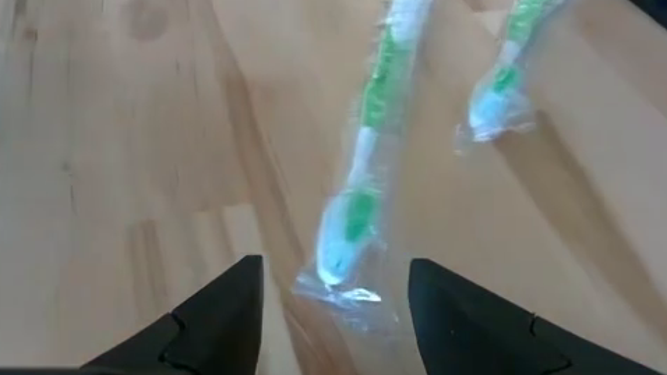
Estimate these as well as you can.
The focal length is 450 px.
Query: Please compare the surface at (243,314) and the surface at (268,193) and say which is nearer to the camera.
Result: surface at (243,314)
Query: Say the depth of the surface at (265,126). I need it in millimeters.
Result: 170
Query: For this image, is the surface at (422,229) less than 340 millimeters away from the camera?
Result: Yes
